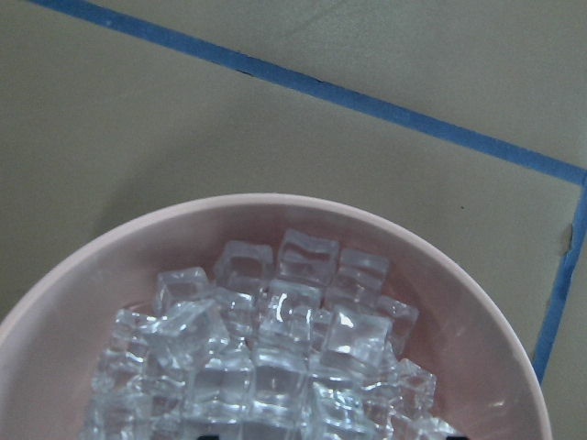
* **the spot at (80,419) depth estimate:** 18.7 centimeters
* **measured depth of the spot at (549,17):** 24.8 centimeters
* **the spot at (4,170) distance from viewpoint:** 22.7 centimeters
* **Euclidean distance the spot at (549,17) to the spot at (80,419):** 32.6 centimeters
* **depth of the spot at (345,390):** 17.5 centimeters
* **proximity winner the spot at (526,205) vs the spot at (284,239):** the spot at (284,239)
